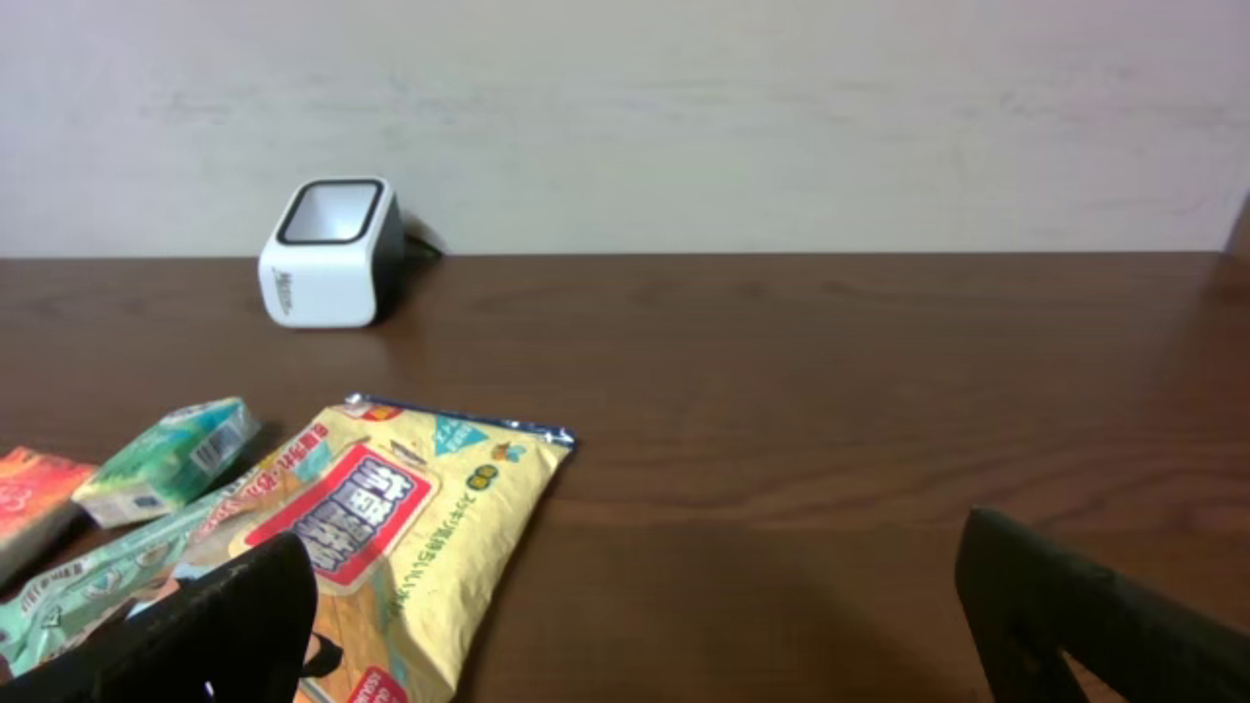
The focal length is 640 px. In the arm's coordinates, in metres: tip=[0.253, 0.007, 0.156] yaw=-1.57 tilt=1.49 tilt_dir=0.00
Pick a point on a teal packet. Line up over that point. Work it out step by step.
Teal packet: at (153, 477)
Going straight down, the gripper lands: below the picture
Error right in the picture ≈ -0.228 m
Error up in the picture ≈ 0.167 m
Picture right, in the arm's axes = (cos(yaw), sin(yaw)) = (cos(-1.57), sin(-1.57)) = (0.001, -1.000)
Picture up, in the arm's axes = (-sin(yaw), cos(yaw)) = (1.000, 0.001)
Move = error right × picture right + error up × picture up = -0.228 × (0.001, -1.000) + 0.167 × (1.000, 0.001) = (0.167, 0.228) m
Goal = tip + move = (0.253, 0.007) + (0.167, 0.228) = (0.420, 0.235) m
Length of the move = √(0.167² + 0.228²) = 0.283 m
Lined up already (within 0.02 m)? 0.283 ≥ 0.02, so no
